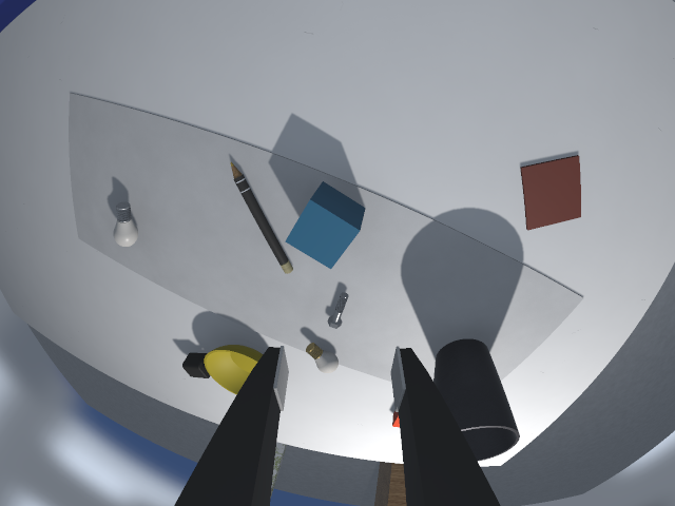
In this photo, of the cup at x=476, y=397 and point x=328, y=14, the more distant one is the cup at x=476, y=397.
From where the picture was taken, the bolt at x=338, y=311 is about 29.0 cm away.
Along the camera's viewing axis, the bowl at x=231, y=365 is 38.6 cm out.
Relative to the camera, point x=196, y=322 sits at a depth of 36.2 cm.
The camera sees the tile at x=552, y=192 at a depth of 20.0 cm.
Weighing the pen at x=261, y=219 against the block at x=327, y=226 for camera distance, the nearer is the block.
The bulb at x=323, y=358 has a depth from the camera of 32.0 cm.
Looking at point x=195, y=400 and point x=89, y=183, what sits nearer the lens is point x=89, y=183.
